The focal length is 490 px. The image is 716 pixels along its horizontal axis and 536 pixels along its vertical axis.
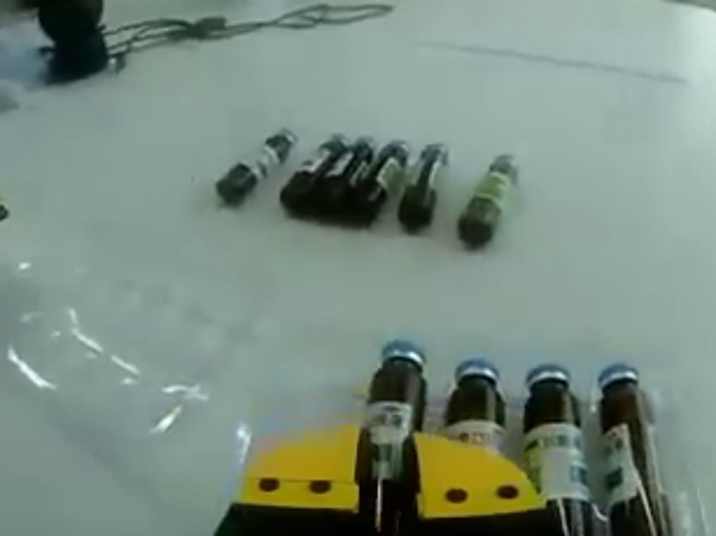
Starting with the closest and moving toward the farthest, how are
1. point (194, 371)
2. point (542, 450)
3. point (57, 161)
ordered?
point (542, 450) → point (194, 371) → point (57, 161)

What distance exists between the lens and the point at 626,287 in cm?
20.1

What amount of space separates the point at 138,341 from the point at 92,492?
0.075 meters

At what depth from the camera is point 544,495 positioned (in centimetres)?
11.9

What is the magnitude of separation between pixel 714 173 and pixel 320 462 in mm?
316

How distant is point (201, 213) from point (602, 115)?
30.5 cm

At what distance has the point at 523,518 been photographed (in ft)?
0.247

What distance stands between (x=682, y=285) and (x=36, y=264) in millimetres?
347

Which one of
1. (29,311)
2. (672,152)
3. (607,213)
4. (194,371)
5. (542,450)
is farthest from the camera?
(672,152)

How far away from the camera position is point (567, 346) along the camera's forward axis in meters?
0.182

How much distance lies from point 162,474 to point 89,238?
0.169m

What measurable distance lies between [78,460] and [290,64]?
1.452 ft

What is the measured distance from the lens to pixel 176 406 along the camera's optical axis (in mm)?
175

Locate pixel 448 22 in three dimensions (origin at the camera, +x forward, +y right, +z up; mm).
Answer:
(599, 120, 331)

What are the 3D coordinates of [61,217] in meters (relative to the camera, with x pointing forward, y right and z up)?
(0.285, -0.198, 0.026)

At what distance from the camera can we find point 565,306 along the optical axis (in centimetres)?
19.8

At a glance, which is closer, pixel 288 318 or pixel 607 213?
pixel 288 318

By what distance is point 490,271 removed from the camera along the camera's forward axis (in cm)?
22.0

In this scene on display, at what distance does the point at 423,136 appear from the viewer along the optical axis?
0.329 meters

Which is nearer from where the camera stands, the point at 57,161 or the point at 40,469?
the point at 40,469

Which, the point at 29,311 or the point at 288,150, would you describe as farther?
the point at 288,150

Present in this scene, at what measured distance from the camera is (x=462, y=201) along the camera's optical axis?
26.5 centimetres

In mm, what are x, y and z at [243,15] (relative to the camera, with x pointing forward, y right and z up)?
(726, -199, 412)
